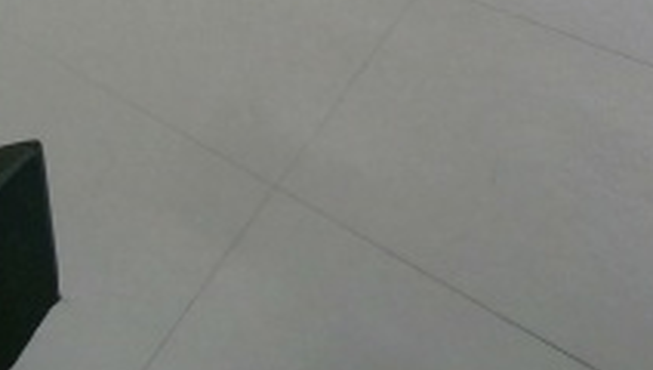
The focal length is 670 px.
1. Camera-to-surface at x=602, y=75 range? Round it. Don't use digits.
twenty-one centimetres
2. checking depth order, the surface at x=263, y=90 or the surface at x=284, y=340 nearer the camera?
the surface at x=284, y=340
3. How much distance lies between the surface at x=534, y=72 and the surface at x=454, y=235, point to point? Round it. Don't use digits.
six centimetres
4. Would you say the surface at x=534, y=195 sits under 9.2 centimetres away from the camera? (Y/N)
N
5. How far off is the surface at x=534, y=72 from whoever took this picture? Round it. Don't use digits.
twenty-one centimetres
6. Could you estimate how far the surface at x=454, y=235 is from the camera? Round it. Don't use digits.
twenty centimetres
